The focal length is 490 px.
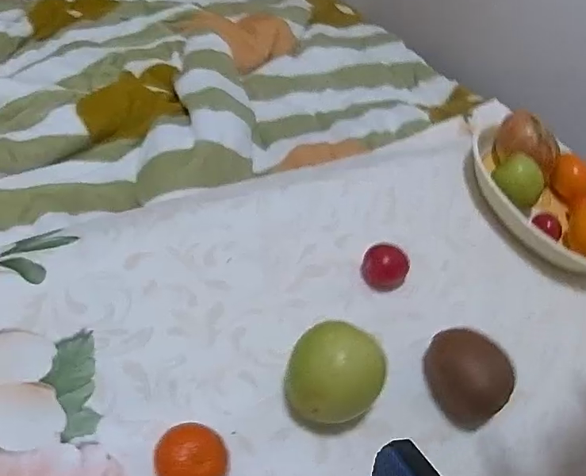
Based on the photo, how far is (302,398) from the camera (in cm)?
24.4

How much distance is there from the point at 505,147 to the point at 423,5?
2.945 feet

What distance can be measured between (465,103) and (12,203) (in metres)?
0.74

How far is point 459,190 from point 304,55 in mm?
624

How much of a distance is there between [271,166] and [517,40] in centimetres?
73.2

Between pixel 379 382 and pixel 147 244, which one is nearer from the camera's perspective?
pixel 379 382

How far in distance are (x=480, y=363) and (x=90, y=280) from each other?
0.824ft

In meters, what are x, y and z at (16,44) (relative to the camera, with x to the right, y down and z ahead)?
(-0.533, -0.418, 0.828)

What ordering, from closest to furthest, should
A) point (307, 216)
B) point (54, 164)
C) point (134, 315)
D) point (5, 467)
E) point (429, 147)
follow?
point (5, 467) < point (134, 315) < point (307, 216) < point (429, 147) < point (54, 164)

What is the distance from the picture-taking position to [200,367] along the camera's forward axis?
0.891ft

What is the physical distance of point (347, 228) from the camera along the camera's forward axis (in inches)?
14.85

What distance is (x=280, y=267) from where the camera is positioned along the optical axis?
336 mm

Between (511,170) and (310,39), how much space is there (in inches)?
28.20

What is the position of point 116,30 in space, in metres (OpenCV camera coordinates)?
(-0.344, -0.448, 0.916)

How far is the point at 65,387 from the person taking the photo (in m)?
0.24

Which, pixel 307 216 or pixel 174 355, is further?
pixel 307 216

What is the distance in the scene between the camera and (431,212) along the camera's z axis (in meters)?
0.41

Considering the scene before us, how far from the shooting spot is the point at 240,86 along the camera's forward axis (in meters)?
0.81

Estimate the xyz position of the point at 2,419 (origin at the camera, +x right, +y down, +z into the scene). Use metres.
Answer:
(-0.156, 0.098, 0.219)

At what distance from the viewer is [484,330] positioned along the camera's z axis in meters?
0.34

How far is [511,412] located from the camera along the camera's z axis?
29.8cm

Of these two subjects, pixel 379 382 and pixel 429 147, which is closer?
pixel 379 382

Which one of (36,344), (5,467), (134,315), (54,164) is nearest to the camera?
(5,467)
